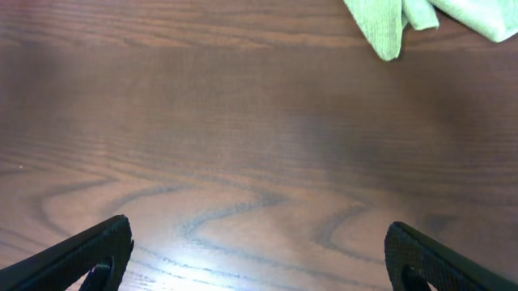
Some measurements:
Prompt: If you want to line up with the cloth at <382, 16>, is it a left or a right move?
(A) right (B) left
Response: A

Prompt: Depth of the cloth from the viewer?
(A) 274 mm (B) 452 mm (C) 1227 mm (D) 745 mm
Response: A

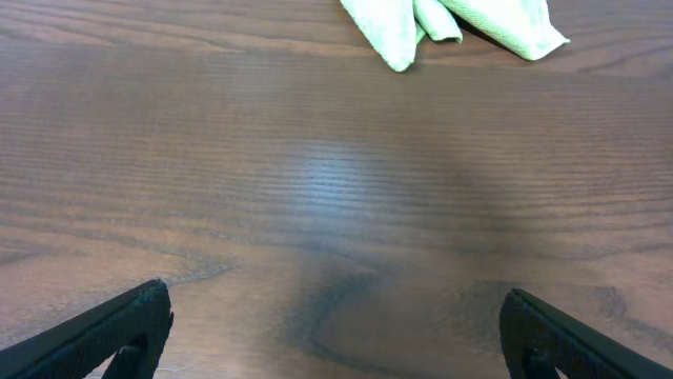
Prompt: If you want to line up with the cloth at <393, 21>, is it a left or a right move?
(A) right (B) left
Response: A

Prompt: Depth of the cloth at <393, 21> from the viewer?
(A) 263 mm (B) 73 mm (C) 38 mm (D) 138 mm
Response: A

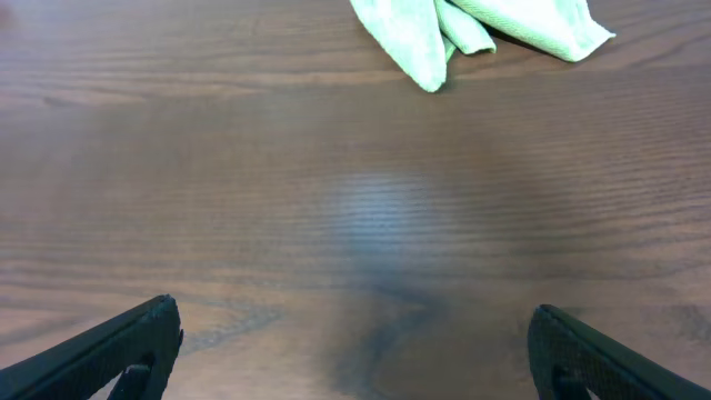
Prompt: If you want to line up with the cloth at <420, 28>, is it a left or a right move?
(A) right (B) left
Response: A

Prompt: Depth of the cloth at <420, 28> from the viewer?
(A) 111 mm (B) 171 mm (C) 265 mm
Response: C

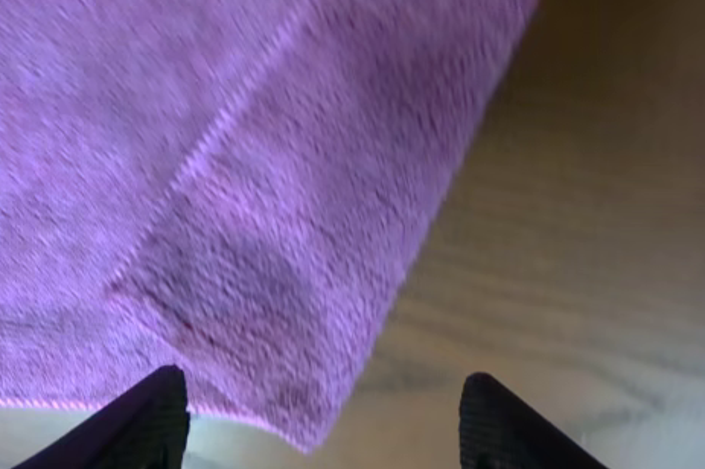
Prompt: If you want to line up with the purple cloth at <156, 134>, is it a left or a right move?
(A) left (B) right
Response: A

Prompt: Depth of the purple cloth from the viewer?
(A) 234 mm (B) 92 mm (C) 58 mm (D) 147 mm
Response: D

